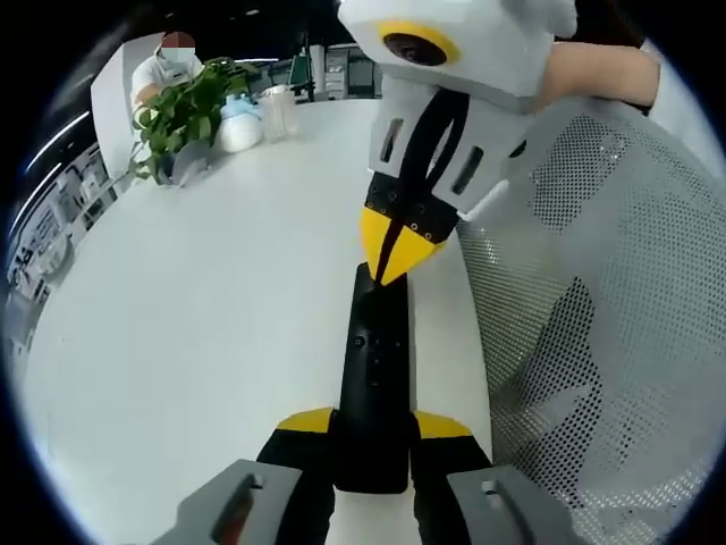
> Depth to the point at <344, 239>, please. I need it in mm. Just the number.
219
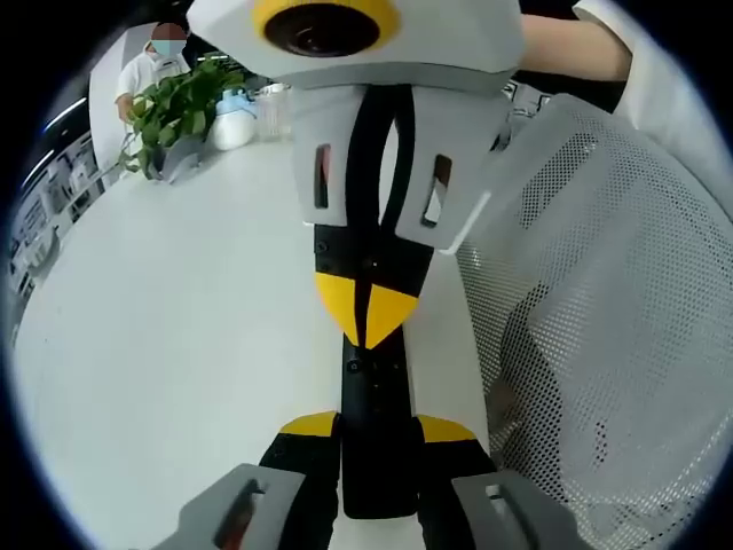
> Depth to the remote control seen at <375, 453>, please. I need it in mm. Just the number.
92
